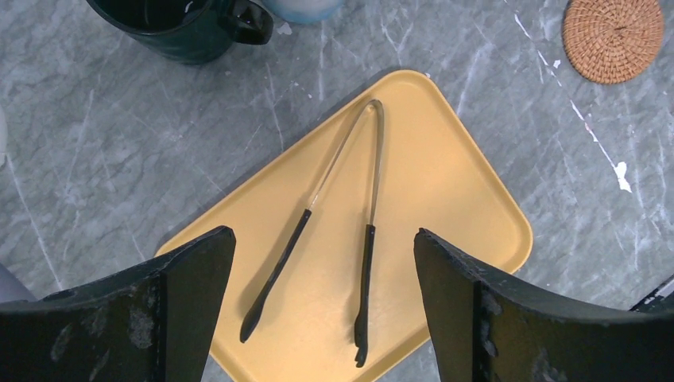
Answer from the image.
Q: Pulling the round woven coaster at <613, 28> toward the side edge of the photo it's closest to: right or left?
A: Right.
Q: Is the yellow tray at <443, 192> closer to the image's right edge than to its left edge?
A: Yes.
